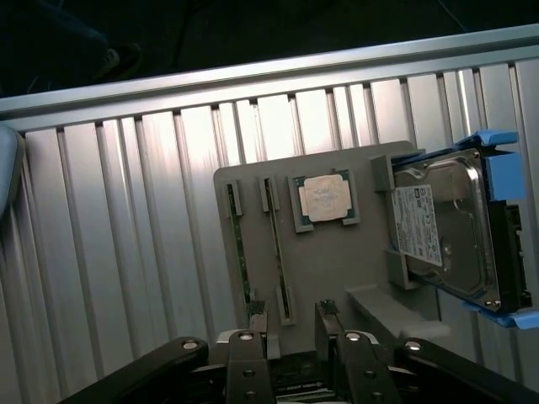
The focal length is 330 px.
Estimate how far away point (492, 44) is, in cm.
35.1
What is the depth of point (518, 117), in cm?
35.5
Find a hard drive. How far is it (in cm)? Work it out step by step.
Location: (461, 246)
Edge pixels: (446, 154), (464, 298)
Apparent span = √((464 - 446)² + (298 - 154)²) = 145 px
True span ≈ 9.9 cm
Depth = focal length × true span / apparent span = 330 × 9.9 / 145 = 22.5 cm
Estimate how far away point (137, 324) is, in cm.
33.9
